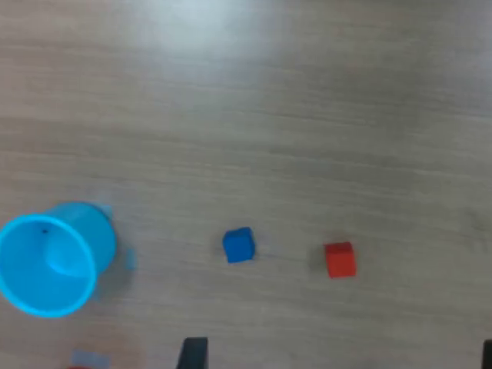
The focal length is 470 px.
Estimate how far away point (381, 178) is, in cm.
45.4
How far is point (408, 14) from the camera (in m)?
0.42
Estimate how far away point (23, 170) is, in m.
0.49
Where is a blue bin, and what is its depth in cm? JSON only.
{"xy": [49, 257], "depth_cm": 49.9}
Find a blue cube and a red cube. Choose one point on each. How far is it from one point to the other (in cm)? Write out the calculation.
Blue cube: at (239, 246), depth ≈ 45.6 cm
Red cube: at (340, 258), depth ≈ 44.8 cm
Gap across the image ≈ 9.7 cm
Depth gap = 45.6 - 44.8 = 0.8 cm
Straight-line distance = √(gap across the image² + depth gap²) = √(9.7² + 0.8²) = 9.7 cm
